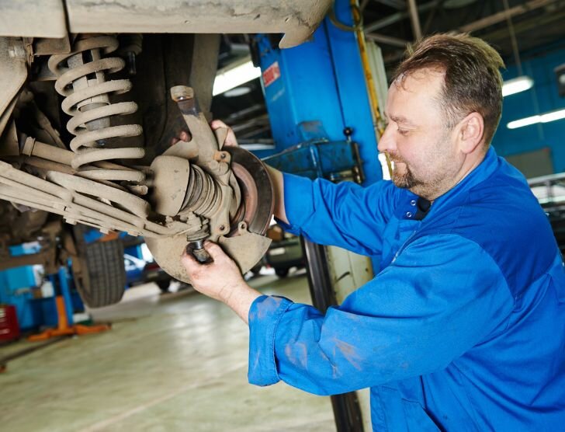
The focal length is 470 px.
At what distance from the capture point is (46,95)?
122 centimetres

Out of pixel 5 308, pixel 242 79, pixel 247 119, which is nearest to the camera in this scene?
pixel 242 79

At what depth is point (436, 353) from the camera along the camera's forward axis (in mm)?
849

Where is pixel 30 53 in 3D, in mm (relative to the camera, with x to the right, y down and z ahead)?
(-454, -293, 847)

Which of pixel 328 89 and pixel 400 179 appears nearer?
pixel 400 179

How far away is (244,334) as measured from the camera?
476 cm

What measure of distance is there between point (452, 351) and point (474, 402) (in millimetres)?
198

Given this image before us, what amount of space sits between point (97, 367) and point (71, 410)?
1.15 m

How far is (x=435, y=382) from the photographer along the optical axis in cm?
102

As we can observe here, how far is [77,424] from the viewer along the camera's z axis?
9.44 ft

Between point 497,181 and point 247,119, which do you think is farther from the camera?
point 247,119

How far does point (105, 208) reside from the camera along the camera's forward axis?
1014 mm

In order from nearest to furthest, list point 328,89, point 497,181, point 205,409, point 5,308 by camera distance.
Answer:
point 497,181 → point 328,89 → point 205,409 → point 5,308

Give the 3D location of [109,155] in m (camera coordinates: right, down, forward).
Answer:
(-0.35, -0.12, 0.94)

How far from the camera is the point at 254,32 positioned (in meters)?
0.89

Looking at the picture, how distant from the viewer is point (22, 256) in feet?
11.8

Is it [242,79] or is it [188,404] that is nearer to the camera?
[188,404]

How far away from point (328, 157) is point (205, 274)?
2.66 feet

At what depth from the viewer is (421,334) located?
2.71ft

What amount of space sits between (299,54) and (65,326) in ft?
18.4

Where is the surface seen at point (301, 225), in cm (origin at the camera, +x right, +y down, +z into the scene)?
(6, 3, 143)

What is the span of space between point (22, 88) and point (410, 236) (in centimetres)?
84

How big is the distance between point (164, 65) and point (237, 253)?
0.69 meters
